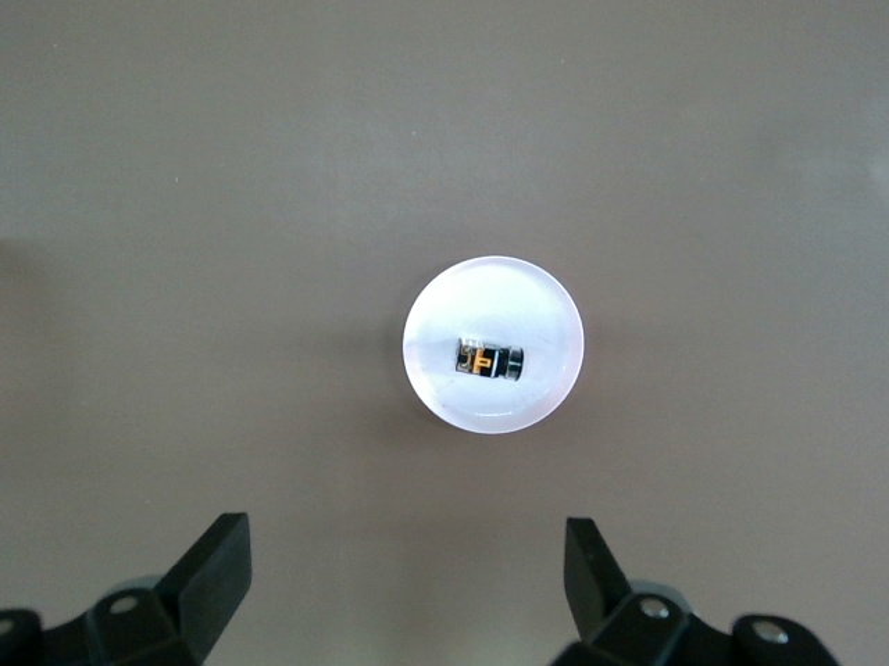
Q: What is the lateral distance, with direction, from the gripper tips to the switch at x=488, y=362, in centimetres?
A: 5.4 cm to the right.
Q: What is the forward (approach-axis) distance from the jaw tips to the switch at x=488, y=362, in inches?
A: 14.6 in.
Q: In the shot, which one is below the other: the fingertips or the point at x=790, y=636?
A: The point at x=790, y=636.
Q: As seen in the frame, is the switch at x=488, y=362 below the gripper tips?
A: No.
